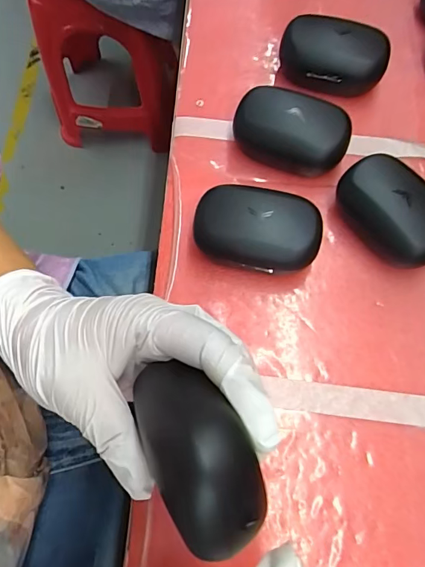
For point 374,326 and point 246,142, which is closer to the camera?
point 374,326

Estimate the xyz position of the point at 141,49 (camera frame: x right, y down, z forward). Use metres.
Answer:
(-0.163, -0.544, 1.028)

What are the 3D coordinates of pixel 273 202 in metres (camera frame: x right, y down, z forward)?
(0.041, -0.054, 0.287)

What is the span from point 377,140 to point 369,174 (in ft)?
0.24

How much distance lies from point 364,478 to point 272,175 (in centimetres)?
22.4

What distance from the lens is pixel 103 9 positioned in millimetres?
921

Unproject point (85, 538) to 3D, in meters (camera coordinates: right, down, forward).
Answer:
(-0.099, 0.200, 0.324)

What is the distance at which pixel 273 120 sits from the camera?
31.3 cm

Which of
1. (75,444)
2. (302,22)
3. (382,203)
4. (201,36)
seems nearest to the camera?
(382,203)

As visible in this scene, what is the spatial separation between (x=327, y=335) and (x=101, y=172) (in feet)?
3.89

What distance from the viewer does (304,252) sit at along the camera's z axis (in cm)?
27.7

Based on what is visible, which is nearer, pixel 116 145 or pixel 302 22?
pixel 302 22

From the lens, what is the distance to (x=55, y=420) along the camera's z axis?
31.4 centimetres

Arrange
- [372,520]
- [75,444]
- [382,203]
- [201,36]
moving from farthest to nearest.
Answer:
[201,36] → [75,444] → [382,203] → [372,520]

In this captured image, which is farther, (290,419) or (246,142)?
(246,142)

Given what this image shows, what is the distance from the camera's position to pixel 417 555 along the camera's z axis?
0.23 m

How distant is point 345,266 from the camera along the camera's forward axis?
1.005ft

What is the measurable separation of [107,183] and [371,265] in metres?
1.14

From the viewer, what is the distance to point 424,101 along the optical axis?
1.203 ft

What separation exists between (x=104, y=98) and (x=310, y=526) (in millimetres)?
1589

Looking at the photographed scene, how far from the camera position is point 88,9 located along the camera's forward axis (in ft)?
3.10

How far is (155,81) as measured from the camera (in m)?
1.12

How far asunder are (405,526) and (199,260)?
21.2 centimetres
